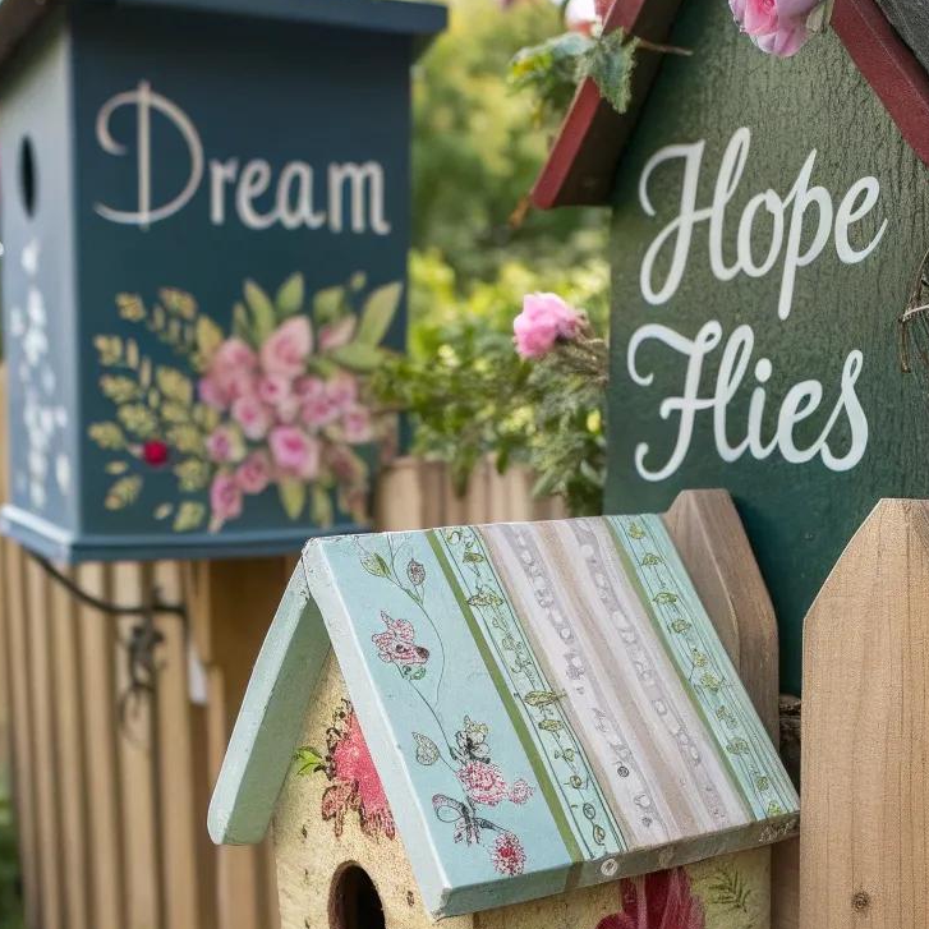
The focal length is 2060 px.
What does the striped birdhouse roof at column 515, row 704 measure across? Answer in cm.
roughly 13.5 cm
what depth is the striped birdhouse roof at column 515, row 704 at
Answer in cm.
Depth: 52.7 cm.
